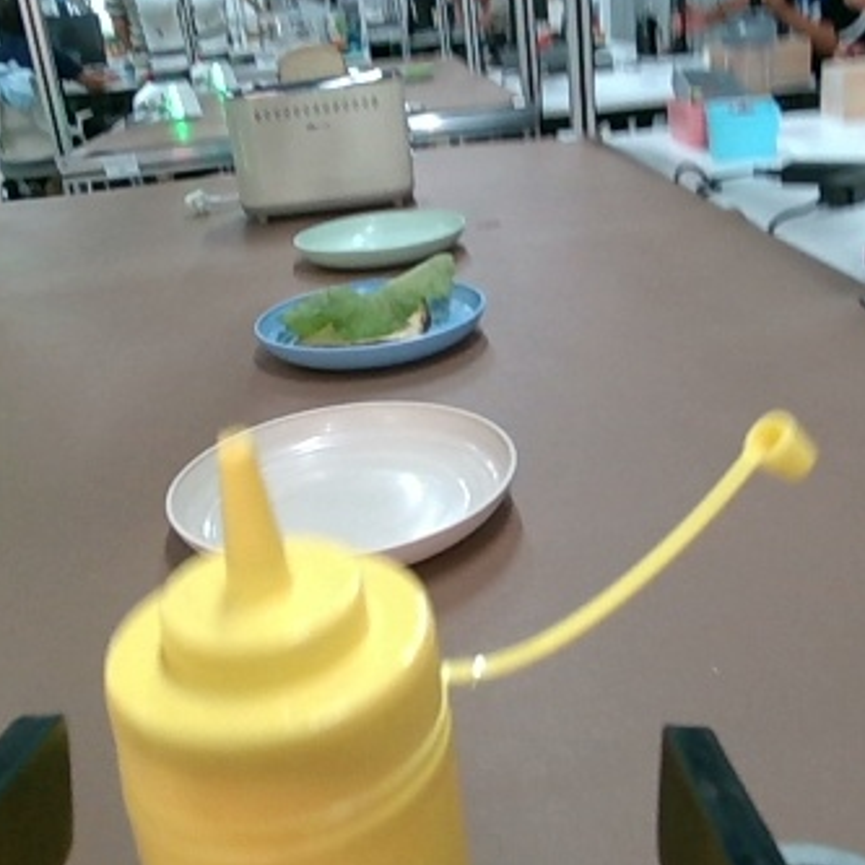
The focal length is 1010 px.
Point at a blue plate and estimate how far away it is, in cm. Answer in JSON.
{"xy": [461, 313], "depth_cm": 87.2}
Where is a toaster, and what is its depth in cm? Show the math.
Position in the image: (315, 144)
Opposite edges: (235, 154), (408, 134)
Span in the image = √((408 − 235)² + (154 − 134)²) = 174 px
True span ≈ 23.9 cm
Distance from the camera = focal length × true span / span in the image = 1010 × 23.9 / 174 = 138.7 cm
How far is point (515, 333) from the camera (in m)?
0.835
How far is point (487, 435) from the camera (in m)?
0.612
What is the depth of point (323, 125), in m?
1.378
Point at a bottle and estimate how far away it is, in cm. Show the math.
Position in the image: (274, 689)
Opposite edges: (119, 747), (448, 704)
Span in the image = √((448 − 119)² + (747 − 704)²) = 332 px
True span ≈ 5.8 cm
Distance from the camera = focal length × true span / span in the image = 1010 × 5.8 / 332 = 17.6 cm
